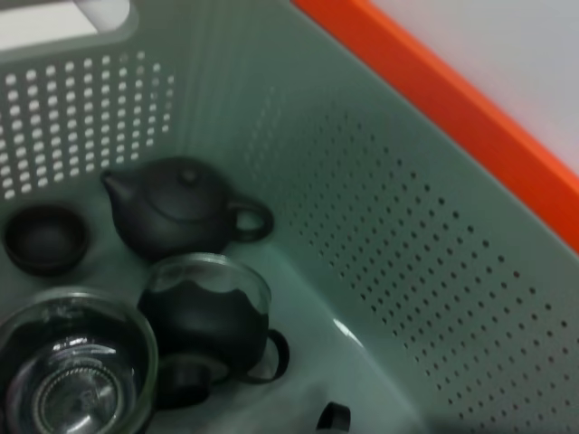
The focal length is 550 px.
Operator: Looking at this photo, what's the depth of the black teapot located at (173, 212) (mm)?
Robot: 336
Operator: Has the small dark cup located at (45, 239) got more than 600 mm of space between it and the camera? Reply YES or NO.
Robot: NO
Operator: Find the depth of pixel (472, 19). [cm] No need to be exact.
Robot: 25
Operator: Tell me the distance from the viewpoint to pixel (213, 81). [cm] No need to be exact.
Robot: 35
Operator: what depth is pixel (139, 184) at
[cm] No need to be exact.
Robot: 34
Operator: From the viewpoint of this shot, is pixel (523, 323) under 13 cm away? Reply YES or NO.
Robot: NO
